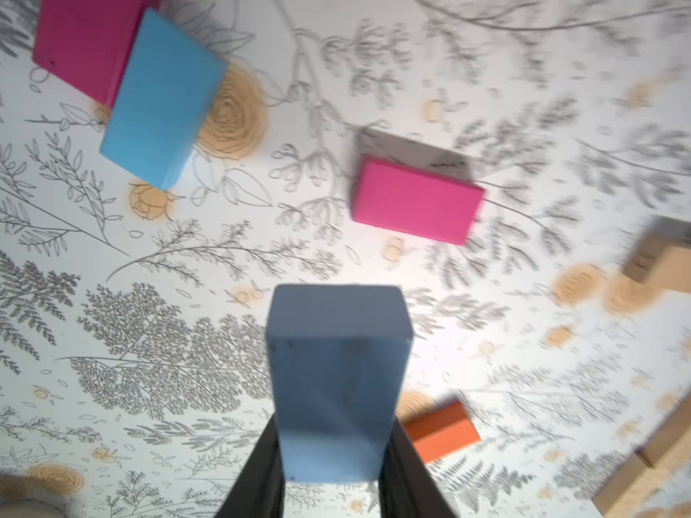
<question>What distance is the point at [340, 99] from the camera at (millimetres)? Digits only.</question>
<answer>131</answer>
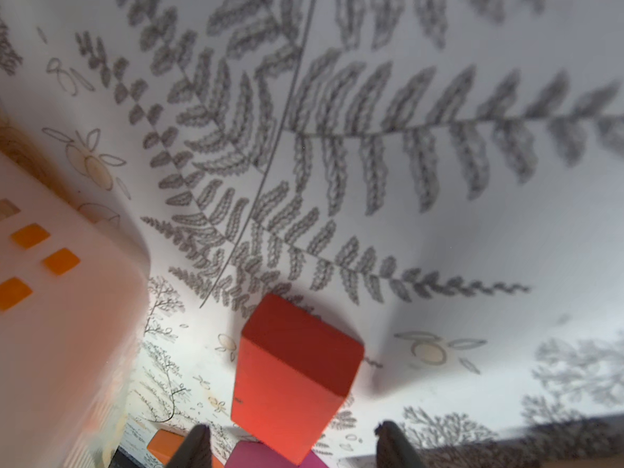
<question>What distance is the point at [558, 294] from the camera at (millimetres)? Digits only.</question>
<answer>67</answer>
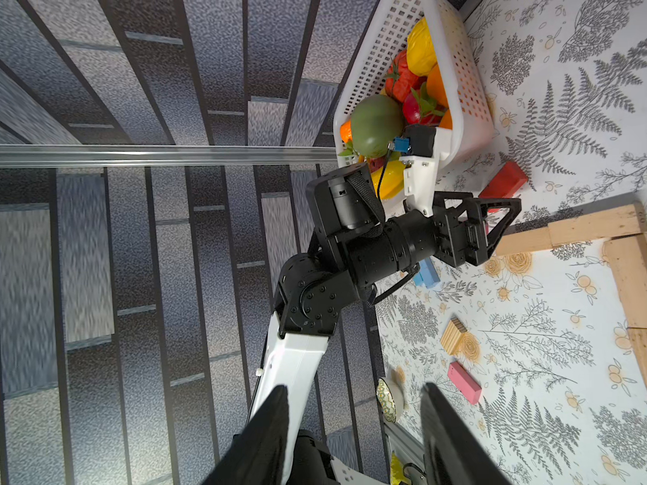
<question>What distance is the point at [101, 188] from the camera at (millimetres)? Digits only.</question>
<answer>695</answer>
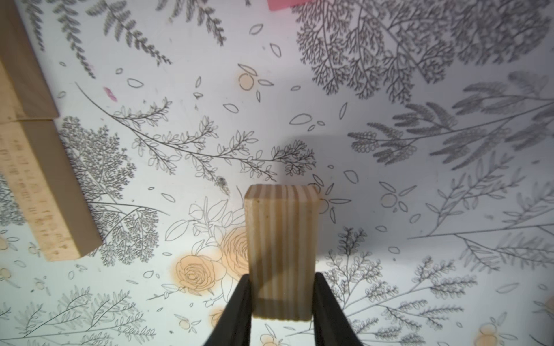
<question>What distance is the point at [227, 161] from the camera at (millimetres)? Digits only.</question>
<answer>108</answer>
